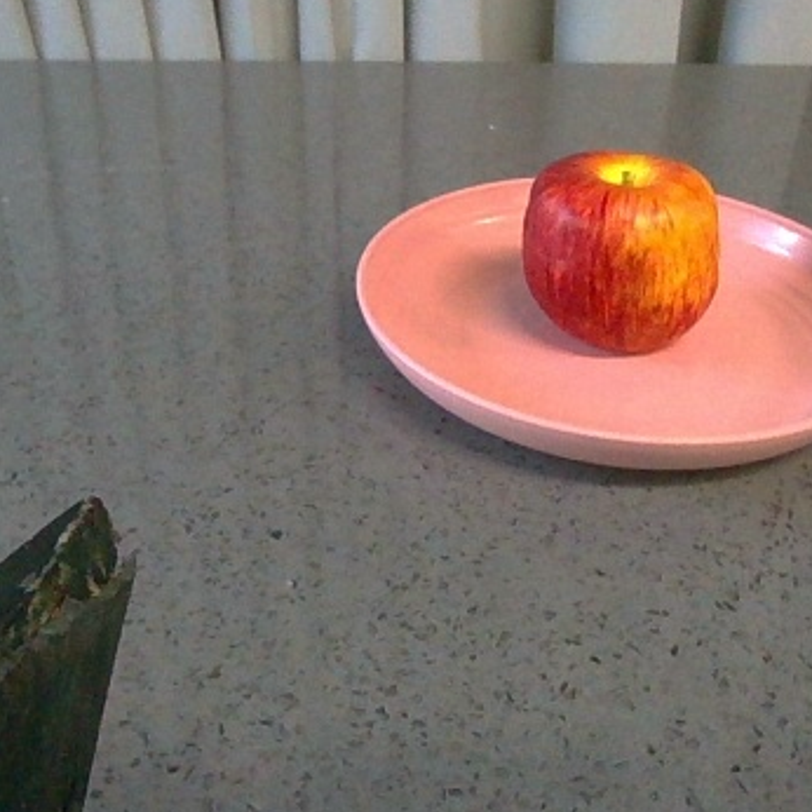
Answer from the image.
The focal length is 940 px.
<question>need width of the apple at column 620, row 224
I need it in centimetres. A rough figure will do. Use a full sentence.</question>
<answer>To fit around the apple at column 620, row 224, the fingers should spread 7 cm.</answer>
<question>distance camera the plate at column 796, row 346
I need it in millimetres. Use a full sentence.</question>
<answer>From where the picture was taken, the plate at column 796, row 346 is about 342 mm away.</answer>
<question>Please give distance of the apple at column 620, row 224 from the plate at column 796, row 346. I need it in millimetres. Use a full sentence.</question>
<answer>The direct distance between the apple at column 620, row 224 and the plate at column 796, row 346 works out to 92 mm.</answer>
